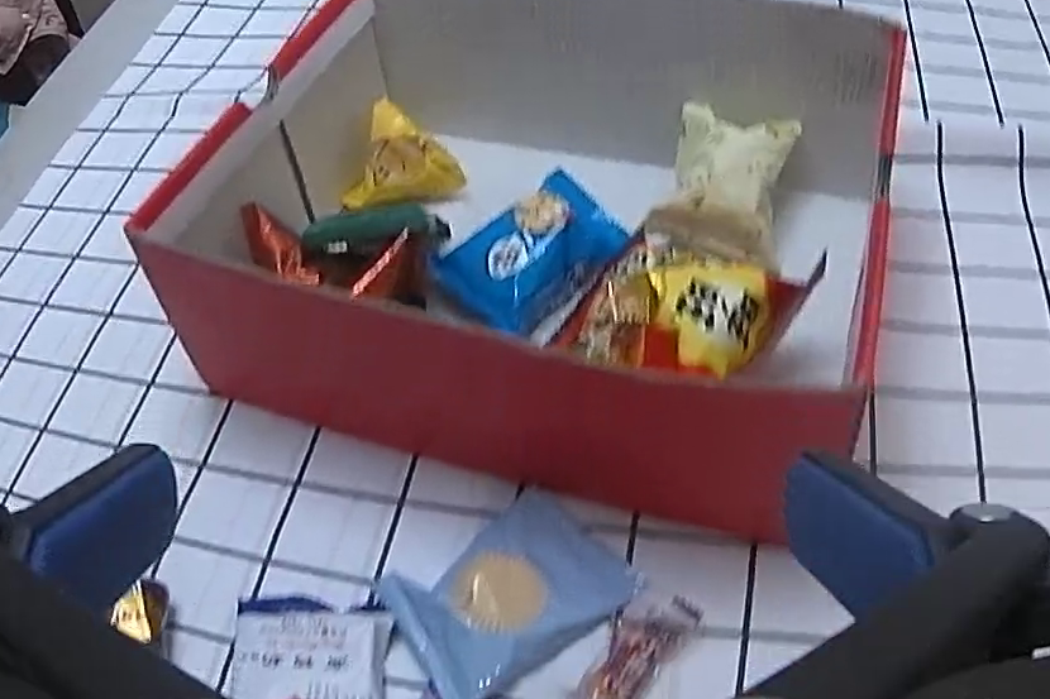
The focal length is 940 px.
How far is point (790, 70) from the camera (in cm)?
43.2
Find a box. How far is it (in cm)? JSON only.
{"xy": [528, 72], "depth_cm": 49.5}
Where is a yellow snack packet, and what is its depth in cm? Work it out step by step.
Pixel: (409, 164)
Edges: (367, 154), (463, 186)
Span in pixels = sqrt((463 - 367)^2 + (186 - 154)^2) = 101 px
Actual span: about 5.3 cm
Distance = focal length * actual span / span in pixels = 940 * 5.3 / 101 = 49.3 cm
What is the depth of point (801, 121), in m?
0.448
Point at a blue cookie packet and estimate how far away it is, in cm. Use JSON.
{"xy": [528, 587], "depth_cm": 32.7}
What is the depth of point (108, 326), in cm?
47.3
